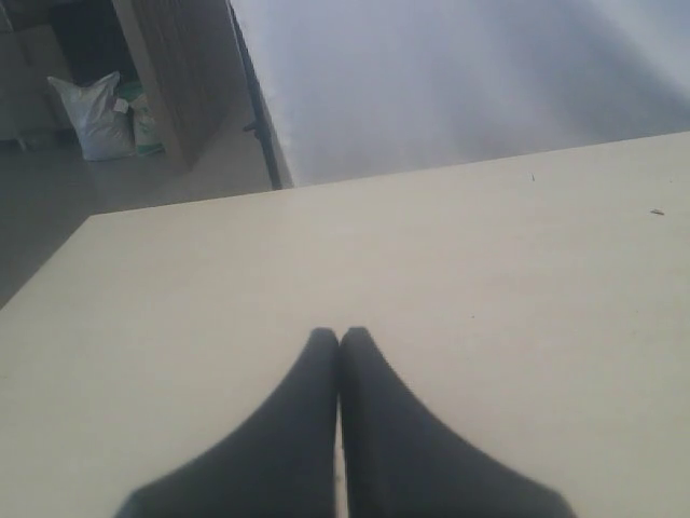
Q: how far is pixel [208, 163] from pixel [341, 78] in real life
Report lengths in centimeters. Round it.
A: 165 cm
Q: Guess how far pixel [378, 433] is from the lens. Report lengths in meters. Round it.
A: 0.07 m
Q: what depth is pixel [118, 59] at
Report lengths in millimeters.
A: 2755 mm
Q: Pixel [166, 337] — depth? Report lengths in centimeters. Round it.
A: 46 cm
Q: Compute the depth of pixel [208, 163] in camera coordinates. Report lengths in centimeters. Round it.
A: 252 cm
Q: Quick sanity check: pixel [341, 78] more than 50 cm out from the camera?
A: Yes
